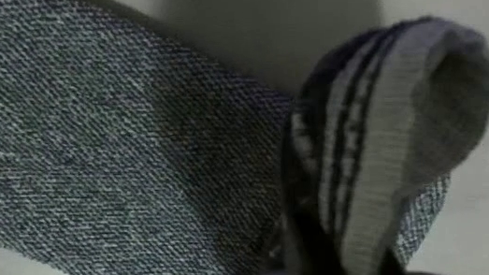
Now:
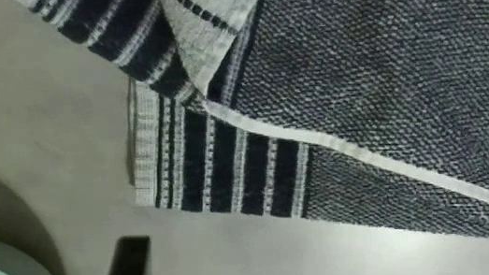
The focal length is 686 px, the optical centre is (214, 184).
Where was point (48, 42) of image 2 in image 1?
out of view
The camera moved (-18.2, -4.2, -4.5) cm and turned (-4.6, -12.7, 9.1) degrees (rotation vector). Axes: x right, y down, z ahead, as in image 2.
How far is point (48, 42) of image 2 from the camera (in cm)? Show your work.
Match in image 1: out of view, so can't triangulate
Depth by eye ~ 42.8 cm
